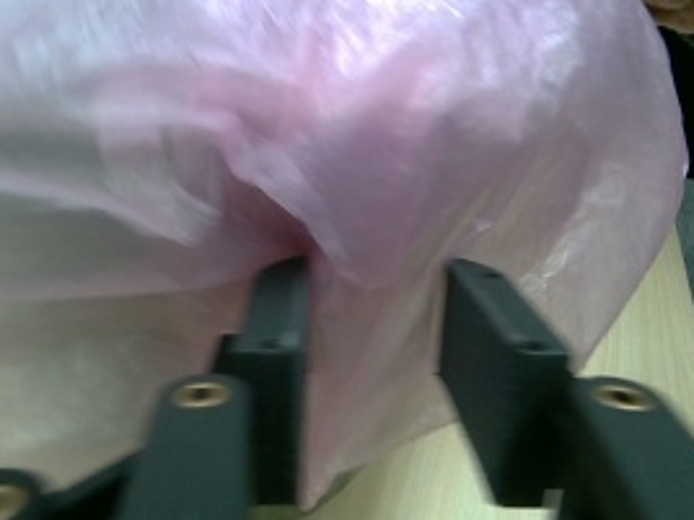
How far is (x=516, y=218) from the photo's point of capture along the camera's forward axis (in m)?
0.118

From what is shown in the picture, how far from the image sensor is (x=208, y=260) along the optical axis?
9.4 cm

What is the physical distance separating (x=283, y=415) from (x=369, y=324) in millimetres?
31

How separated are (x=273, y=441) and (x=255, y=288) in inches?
0.99

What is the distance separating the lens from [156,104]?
0.091 metres

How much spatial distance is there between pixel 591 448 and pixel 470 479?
0.213m

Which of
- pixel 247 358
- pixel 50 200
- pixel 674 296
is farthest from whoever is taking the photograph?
pixel 674 296

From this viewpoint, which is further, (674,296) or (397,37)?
(674,296)

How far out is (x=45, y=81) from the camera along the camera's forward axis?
9.3 cm

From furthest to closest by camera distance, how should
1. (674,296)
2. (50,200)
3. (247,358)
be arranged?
(674,296)
(50,200)
(247,358)

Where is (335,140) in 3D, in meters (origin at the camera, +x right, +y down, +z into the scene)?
(-0.002, -0.019, 0.089)

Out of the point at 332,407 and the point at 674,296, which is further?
the point at 674,296

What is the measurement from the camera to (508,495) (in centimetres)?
8.1

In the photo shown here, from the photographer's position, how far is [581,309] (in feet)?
0.483

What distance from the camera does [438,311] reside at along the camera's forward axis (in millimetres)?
108

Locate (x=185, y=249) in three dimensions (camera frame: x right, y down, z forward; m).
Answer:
(-0.027, -0.002, 0.093)

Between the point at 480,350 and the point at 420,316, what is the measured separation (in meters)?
0.023

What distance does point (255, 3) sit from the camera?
0.096 meters

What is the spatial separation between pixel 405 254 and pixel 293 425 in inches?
1.40

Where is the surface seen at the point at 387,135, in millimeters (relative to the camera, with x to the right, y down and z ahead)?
(6, -20, 90)

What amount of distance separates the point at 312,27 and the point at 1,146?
0.057 meters

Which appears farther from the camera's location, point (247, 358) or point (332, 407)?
point (332, 407)

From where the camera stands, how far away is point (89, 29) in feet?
0.321
